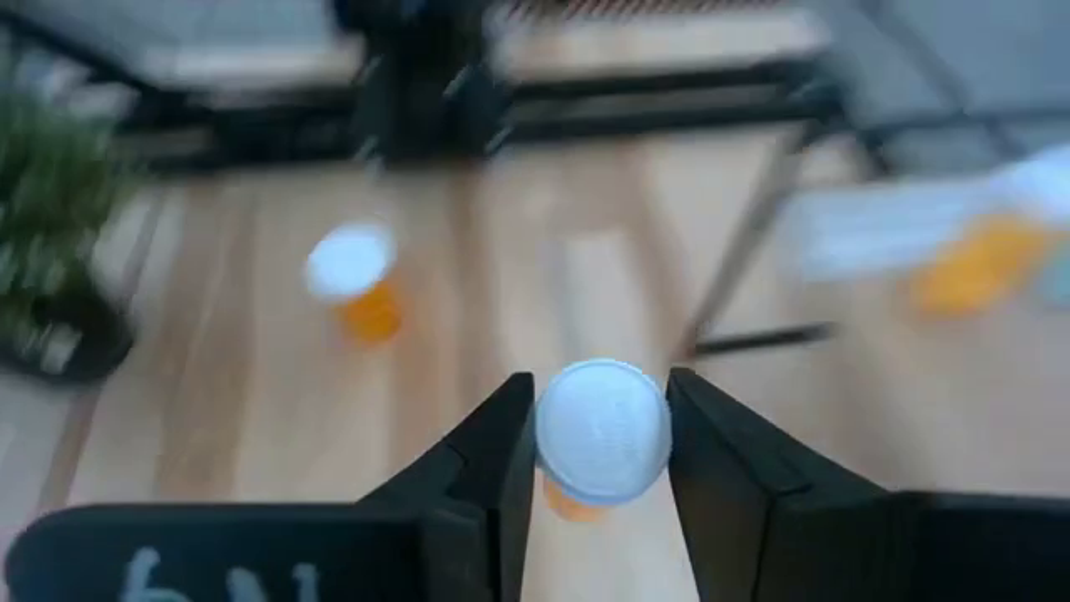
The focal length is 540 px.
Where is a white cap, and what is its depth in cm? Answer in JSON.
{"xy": [604, 432], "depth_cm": 9.3}
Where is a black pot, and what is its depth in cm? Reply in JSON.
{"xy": [79, 311], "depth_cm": 30.3}
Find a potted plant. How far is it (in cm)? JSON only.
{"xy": [64, 174], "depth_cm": 24.6}
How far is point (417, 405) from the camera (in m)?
0.335
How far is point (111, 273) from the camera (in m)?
0.385
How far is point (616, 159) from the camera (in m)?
0.460
